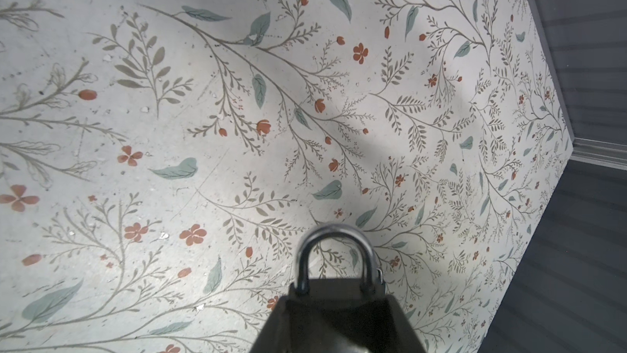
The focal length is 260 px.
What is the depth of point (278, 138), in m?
0.217
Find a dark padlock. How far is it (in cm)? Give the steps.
Location: (335, 309)
Edge pixels: (287, 301), (385, 295)
Size in the image = sqrt((385 - 287)^2 + (301 - 295)^2) = 98 px
Actual size ≈ 3.4 cm
Distance = focal length * actual size / size in the image = 260 * 3.4 / 98 = 9.0 cm
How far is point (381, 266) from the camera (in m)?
0.326
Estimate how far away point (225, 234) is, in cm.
21.1
